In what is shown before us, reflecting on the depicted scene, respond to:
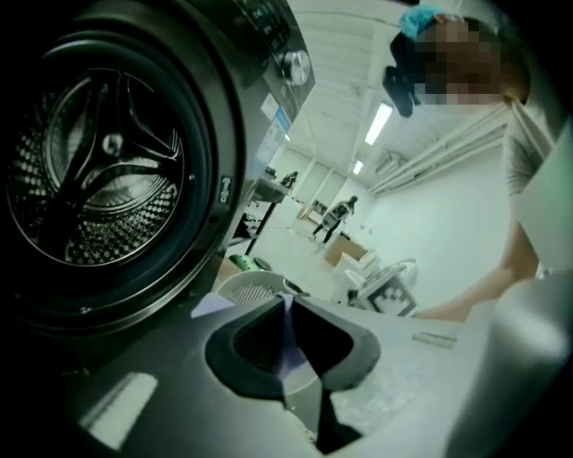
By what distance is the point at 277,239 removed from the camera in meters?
2.232

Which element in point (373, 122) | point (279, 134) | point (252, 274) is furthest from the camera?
point (373, 122)

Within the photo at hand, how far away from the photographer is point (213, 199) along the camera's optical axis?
0.225 m

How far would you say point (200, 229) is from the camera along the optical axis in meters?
0.240

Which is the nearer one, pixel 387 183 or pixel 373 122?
pixel 373 122

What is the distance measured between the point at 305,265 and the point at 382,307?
1.905 metres

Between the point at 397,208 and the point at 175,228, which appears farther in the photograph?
the point at 397,208

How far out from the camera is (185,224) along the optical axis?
0.210m

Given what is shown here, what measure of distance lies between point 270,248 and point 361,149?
10.594 feet

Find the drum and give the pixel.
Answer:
[98,178]

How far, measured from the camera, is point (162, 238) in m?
0.226

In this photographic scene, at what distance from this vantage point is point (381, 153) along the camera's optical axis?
8.069ft

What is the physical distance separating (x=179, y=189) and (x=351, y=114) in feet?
10.041

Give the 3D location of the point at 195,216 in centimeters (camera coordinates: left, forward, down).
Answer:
(16.5, 21.5, -2.4)

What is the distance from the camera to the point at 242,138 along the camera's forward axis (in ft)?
0.588

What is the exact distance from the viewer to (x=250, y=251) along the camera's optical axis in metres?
1.314

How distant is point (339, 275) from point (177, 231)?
7.527 ft

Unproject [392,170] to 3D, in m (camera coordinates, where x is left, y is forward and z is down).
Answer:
(-2.395, 2.474, -1.371)
